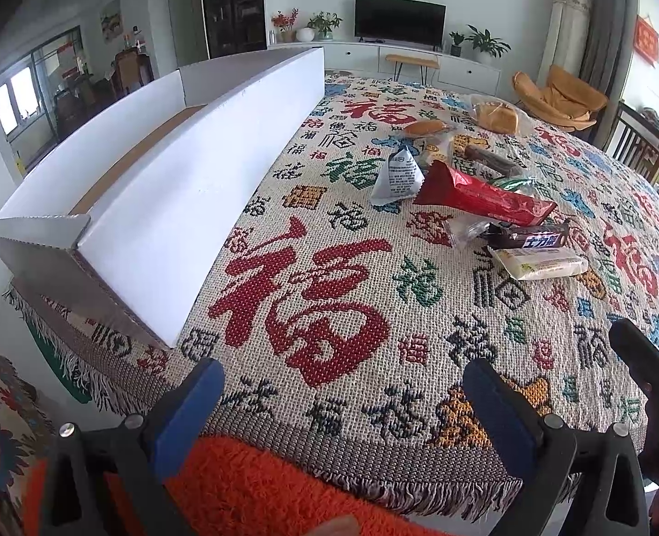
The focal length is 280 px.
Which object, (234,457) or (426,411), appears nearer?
(234,457)

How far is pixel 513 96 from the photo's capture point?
194.8 cm

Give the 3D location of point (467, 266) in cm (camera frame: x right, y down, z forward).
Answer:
(10.5, -0.2, 19.7)

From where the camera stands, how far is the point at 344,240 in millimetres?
215

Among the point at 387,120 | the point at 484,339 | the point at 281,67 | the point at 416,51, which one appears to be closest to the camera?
the point at 484,339

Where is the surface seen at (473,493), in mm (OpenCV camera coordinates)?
(76, 121, 101)

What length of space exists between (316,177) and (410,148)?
132 mm

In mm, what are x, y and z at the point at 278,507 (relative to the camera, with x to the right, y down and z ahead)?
(-24, 102, 87)

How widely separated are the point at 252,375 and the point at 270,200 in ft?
0.518

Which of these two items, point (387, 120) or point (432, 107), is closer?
point (387, 120)

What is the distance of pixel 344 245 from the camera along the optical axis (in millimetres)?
212

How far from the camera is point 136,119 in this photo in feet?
1.120

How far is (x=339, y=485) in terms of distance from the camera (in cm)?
11.2

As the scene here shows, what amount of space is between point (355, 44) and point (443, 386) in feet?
9.735

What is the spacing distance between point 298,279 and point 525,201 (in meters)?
0.195

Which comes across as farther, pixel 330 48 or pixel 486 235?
pixel 330 48

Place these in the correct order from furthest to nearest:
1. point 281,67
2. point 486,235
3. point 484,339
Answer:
point 281,67, point 486,235, point 484,339

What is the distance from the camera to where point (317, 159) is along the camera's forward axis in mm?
295

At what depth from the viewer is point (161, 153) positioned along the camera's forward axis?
0.400 feet

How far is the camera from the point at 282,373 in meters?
0.151

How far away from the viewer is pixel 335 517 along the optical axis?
0.089 metres

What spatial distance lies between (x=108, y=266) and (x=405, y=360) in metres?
0.164

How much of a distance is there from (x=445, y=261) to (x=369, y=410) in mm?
123
